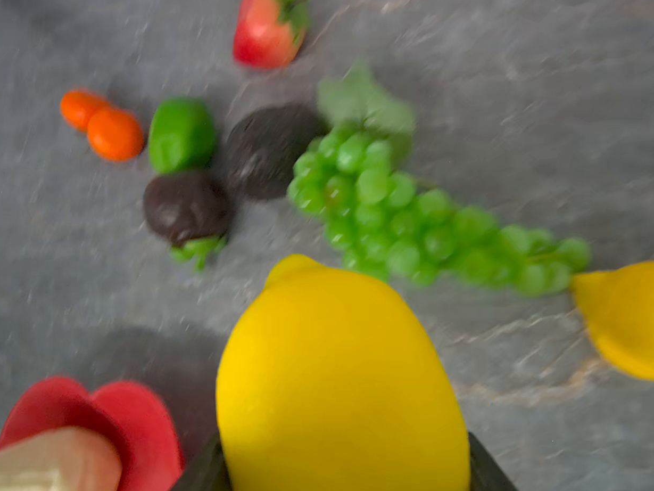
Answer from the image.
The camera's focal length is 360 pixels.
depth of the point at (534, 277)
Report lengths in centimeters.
It's roughly 18.7 centimeters from the lens.
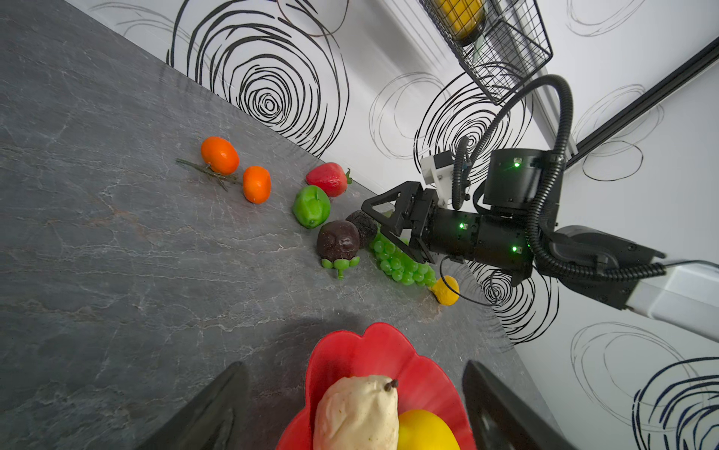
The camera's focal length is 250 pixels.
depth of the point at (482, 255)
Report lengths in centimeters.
It's roughly 29.1 centimeters from the lens.
